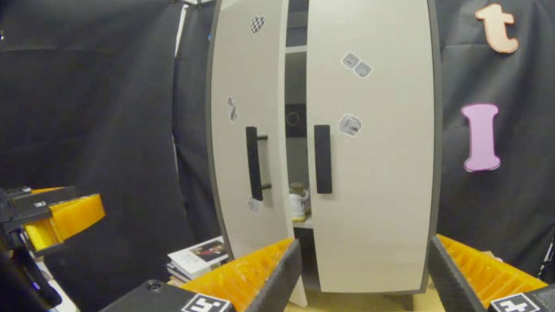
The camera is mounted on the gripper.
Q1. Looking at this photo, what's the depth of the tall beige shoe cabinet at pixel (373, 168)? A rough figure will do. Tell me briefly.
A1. 467 mm from the camera.

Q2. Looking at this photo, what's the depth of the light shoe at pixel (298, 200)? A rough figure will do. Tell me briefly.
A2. 605 mm from the camera.

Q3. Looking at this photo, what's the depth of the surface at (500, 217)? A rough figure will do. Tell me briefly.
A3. 787 mm from the camera.

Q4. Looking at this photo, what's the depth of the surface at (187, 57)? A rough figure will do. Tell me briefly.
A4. 1162 mm from the camera.

